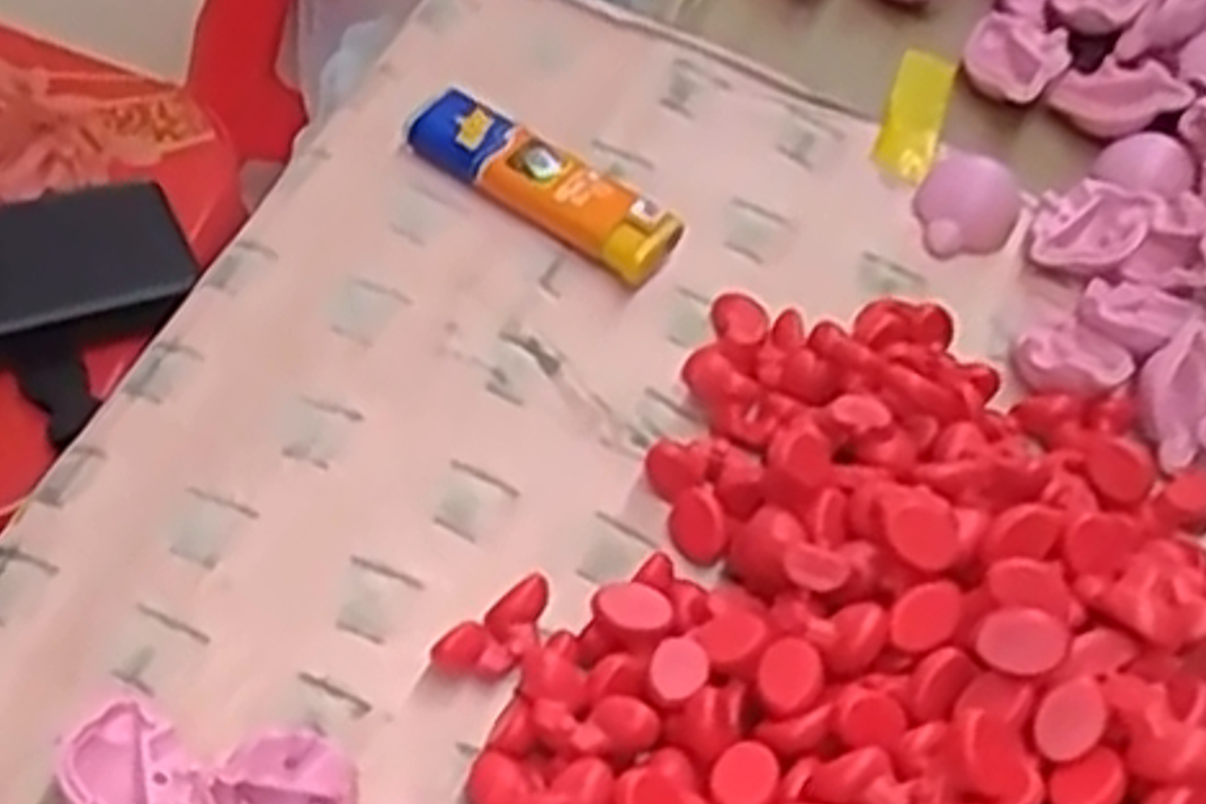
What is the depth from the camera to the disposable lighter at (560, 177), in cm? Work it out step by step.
Edges: (422, 108), (665, 260)
True span parallel to the image plane ≈ 7.7 cm
Apparent span = √((665 - 422)² + (260 - 108)²) = 287 px
Focal length ≈ 1560 px
Depth = focal length × true span / apparent span = 1560 × 7.7 / 287 = 41.9 cm
